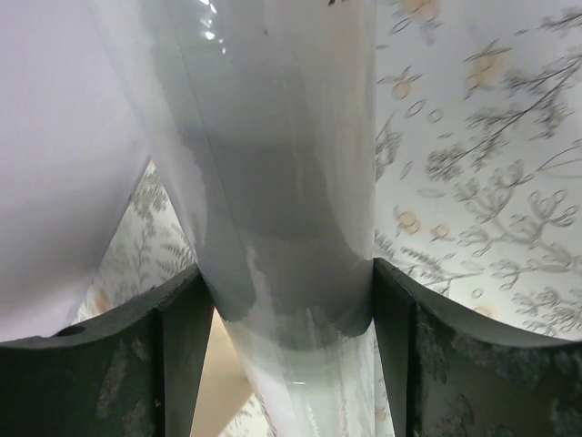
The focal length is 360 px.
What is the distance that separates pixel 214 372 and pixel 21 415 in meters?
0.300

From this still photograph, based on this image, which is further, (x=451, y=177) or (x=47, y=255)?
(x=47, y=255)

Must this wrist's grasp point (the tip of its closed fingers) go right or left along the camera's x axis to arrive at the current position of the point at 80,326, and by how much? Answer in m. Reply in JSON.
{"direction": "left", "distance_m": 0.048}

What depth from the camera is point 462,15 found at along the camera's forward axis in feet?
0.532

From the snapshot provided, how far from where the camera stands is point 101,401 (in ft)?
0.206

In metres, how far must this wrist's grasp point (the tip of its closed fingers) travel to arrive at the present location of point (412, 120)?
0.107

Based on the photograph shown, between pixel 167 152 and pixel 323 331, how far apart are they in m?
0.073

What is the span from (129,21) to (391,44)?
15.3 centimetres

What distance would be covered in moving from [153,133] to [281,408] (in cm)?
12.0

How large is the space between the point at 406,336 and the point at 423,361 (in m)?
0.011

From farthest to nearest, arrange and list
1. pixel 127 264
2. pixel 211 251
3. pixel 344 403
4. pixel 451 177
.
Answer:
pixel 127 264
pixel 451 177
pixel 344 403
pixel 211 251

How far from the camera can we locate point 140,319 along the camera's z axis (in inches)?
3.30

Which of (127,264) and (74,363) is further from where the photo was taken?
(127,264)

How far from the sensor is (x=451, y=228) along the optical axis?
0.199 m

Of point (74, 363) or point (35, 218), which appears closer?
point (74, 363)

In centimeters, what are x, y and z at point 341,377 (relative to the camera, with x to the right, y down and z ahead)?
(1.8, 5.9, 13.6)

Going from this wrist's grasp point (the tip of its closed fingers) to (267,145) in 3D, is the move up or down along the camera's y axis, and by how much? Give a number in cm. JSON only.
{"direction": "up", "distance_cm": 3.6}

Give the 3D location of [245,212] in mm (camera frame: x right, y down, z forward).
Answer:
(-12, -2, 88)

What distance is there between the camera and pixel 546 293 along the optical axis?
182mm

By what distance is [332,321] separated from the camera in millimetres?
116

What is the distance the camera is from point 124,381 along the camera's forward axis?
0.229ft

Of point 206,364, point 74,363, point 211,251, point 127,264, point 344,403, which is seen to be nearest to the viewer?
point 74,363

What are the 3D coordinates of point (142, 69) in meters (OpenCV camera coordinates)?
(-0.031, -0.031, 0.072)

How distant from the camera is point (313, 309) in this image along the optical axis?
11.0 centimetres

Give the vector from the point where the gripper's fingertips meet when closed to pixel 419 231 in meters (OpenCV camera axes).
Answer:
(0.076, -0.014, 0.062)

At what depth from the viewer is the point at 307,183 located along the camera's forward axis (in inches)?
3.36

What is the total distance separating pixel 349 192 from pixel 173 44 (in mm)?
54
